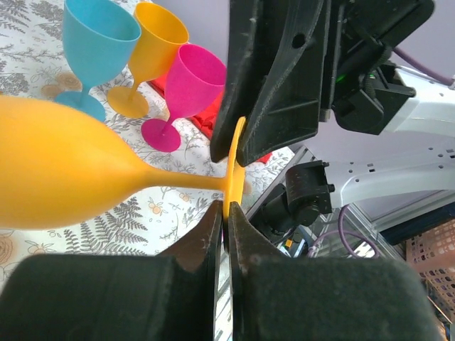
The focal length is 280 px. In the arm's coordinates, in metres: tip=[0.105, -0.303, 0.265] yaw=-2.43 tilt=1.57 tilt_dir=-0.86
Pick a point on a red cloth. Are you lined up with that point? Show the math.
Red cloth: at (204, 120)
Going straight down, the gripper lands at: (102, 308)
Error right in the picture ≈ 0.093 m
Error up in the picture ≈ 0.365 m
Picture right, in the arm's axes = (cos(yaw), sin(yaw)) = (cos(-2.43), sin(-2.43)) = (-0.757, -0.653)
Picture up, in the arm's axes = (-sin(yaw), cos(yaw)) = (0.653, -0.757)
Move = error right × picture right + error up × picture up = 0.093 × (-0.757, -0.653) + 0.365 × (0.653, -0.757) = (0.168, -0.337) m
New position = tip + move = (0.105, -0.303) + (0.168, -0.337) = (0.273, -0.640) m
Distance to move = √(0.168² + (-0.337)²) = 0.377 m
Lined up (within 0.02 m)? 0.377 ≥ 0.02, so no
